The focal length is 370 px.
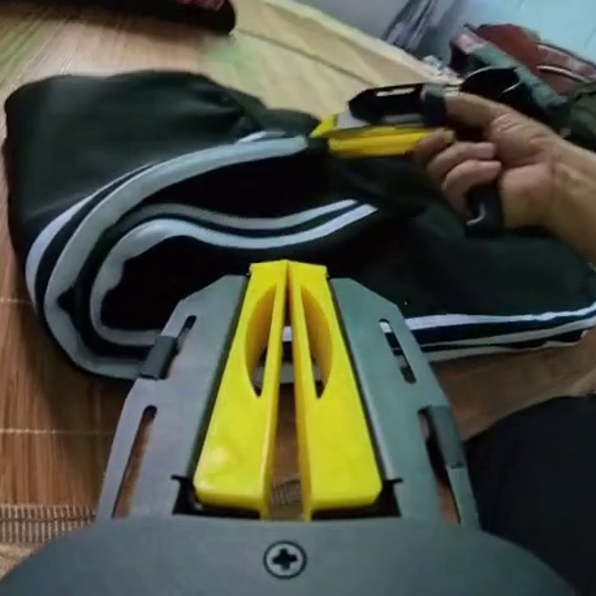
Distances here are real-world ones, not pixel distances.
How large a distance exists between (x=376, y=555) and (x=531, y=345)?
406 mm

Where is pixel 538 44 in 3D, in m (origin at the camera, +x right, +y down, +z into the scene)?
(1.511, -1.522, 1.640)

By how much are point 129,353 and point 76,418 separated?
0.042 meters

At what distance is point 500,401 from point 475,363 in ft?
0.140

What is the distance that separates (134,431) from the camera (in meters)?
0.070

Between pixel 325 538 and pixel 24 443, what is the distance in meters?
0.150

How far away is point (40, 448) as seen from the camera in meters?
0.132

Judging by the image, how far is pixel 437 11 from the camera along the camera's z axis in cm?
211.4

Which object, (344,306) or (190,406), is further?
(344,306)

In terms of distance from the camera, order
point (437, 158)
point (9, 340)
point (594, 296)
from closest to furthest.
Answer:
point (9, 340) → point (437, 158) → point (594, 296)

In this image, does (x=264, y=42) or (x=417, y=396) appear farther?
(x=264, y=42)

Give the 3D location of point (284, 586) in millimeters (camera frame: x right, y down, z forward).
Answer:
(-2, 43, 45)

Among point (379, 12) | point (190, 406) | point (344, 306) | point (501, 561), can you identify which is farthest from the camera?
point (379, 12)

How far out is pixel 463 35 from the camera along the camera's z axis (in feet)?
6.458

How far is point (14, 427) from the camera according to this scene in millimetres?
130

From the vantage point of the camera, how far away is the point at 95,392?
16.0 centimetres

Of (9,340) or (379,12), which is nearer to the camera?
(9,340)

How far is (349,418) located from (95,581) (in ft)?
0.187

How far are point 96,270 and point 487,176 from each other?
24.6 centimetres

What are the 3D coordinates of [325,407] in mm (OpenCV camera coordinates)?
(6, 24, 78)

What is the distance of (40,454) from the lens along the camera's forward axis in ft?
0.427

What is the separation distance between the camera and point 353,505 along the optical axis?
0.209 ft

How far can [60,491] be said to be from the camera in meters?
0.126
